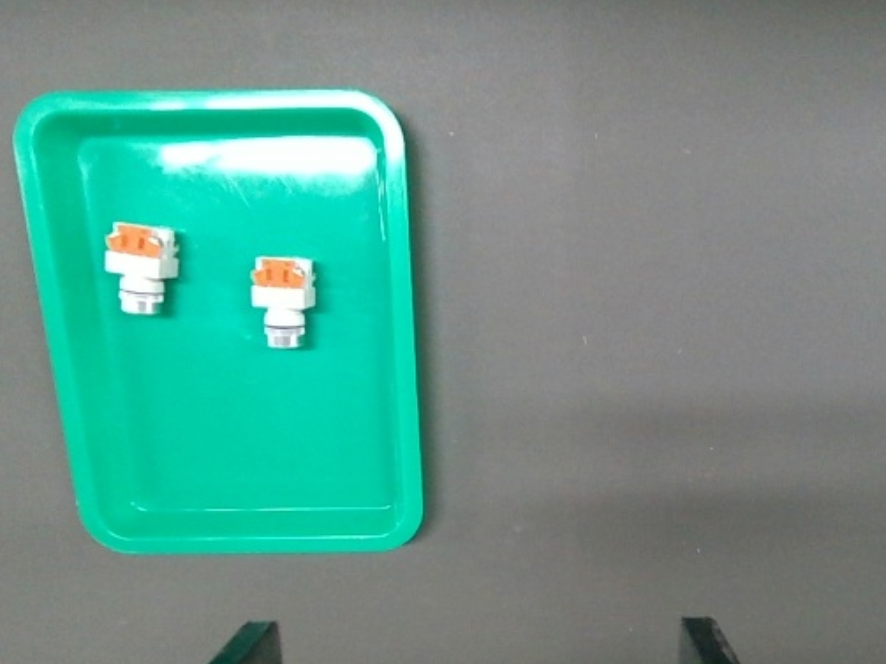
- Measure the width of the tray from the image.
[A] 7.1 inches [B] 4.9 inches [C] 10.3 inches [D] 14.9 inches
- [C]
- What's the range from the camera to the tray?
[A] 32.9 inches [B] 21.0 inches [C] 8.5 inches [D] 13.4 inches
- [B]
